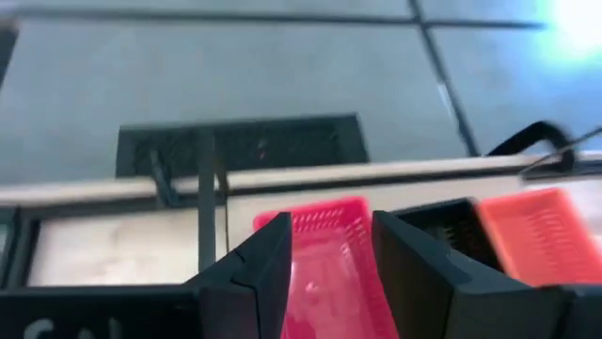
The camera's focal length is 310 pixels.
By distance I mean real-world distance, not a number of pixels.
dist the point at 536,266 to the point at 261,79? About 1.43 m, straight-line.
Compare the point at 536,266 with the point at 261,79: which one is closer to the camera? The point at 536,266 is closer.
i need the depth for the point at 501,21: Around 2.09 m.
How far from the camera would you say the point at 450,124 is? Roughly 1.61 m from the viewpoint.
